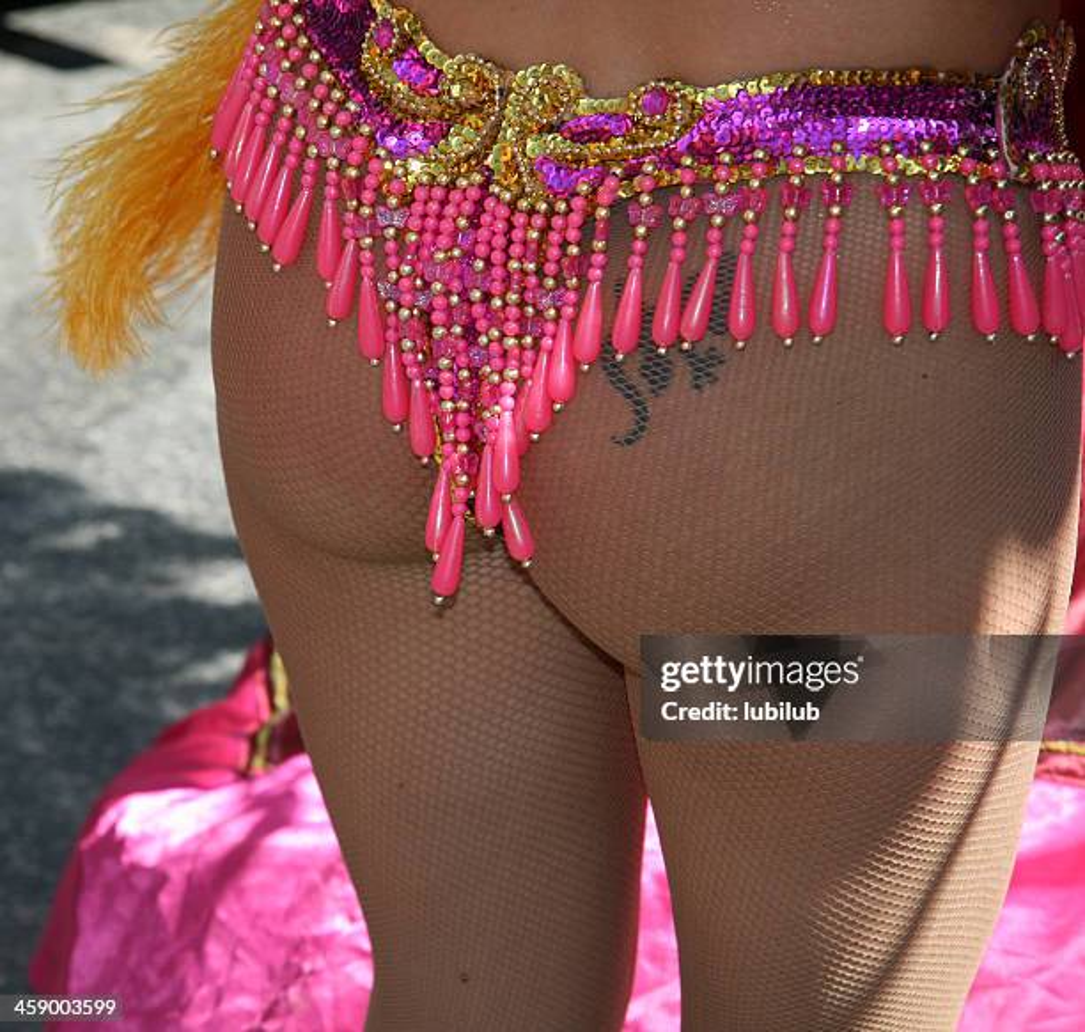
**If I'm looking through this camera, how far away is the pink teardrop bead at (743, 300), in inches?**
43.3in.

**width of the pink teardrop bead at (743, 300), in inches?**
0.4in.

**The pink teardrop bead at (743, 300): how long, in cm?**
3.8cm.

